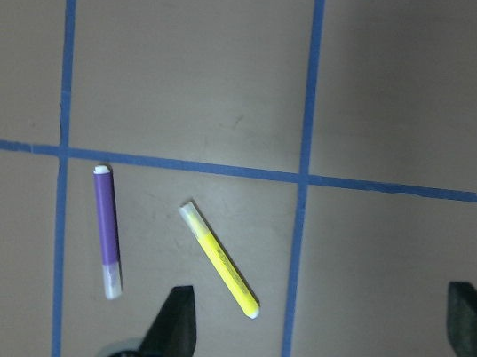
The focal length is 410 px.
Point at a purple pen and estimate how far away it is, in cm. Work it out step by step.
Position in the image: (101, 175)
Edge pixels: (101, 165), (114, 297)
Apparent size = √((114 − 101)² + (297 − 165)²) = 133 px
Real size ≈ 14.0 cm
Depth = focal length × real size / apparent size = 410 × 14.0 / 133 = 43.2 cm
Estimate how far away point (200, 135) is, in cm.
41.2
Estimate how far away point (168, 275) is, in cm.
42.8
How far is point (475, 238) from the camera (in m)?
0.43
